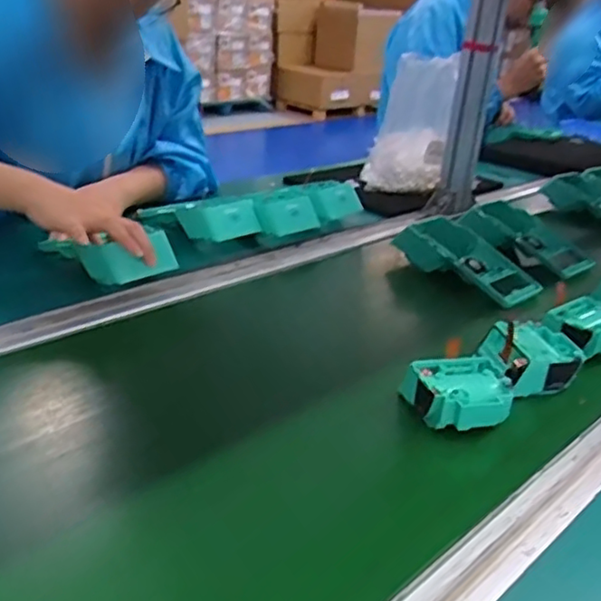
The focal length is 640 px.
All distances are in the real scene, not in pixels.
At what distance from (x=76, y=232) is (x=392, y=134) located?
656 millimetres

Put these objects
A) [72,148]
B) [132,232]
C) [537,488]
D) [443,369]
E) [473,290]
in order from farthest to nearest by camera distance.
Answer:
[72,148] > [473,290] > [132,232] > [443,369] > [537,488]

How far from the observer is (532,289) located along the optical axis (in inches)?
30.60

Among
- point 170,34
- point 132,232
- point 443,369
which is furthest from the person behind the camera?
point 170,34

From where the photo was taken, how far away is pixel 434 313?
33.00 inches

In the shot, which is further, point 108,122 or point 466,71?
point 466,71

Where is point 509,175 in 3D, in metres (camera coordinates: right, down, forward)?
(0.423, -0.254, 1.301)

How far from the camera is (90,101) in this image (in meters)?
0.872

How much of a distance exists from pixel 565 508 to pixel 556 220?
2.594ft

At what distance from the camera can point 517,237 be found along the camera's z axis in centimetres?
89.1

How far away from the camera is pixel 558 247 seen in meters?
0.889

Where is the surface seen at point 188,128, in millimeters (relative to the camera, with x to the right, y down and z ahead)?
(-179, -276, 1028)

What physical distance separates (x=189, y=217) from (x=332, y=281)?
0.680 ft

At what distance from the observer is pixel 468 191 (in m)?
1.083

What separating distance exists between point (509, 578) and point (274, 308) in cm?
49.1

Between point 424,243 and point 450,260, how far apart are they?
46 millimetres

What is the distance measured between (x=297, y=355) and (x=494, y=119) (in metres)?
1.144

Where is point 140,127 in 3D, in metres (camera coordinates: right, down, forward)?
(-0.235, -0.255, 0.943)

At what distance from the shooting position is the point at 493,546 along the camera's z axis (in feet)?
1.360

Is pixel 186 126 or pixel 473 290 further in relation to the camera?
pixel 186 126

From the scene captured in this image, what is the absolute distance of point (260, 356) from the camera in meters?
0.792

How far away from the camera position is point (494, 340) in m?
0.618

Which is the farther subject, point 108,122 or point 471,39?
point 471,39
